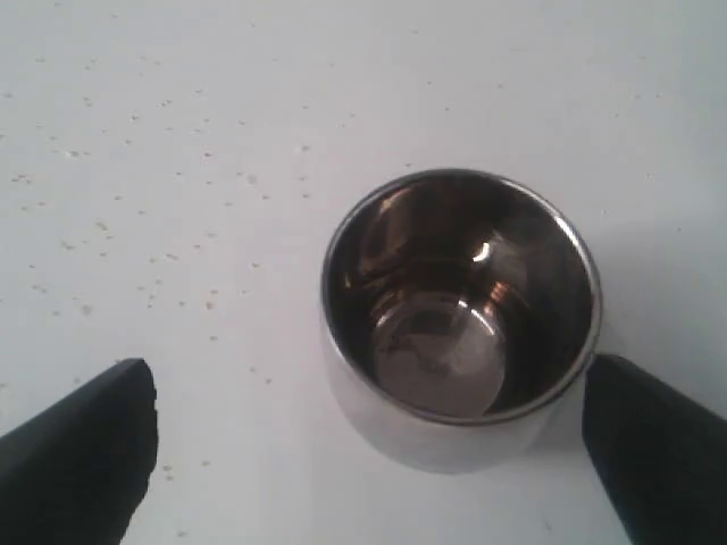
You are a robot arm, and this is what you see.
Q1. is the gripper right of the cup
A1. No.

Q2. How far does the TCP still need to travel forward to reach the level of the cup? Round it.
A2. About 3 inches.

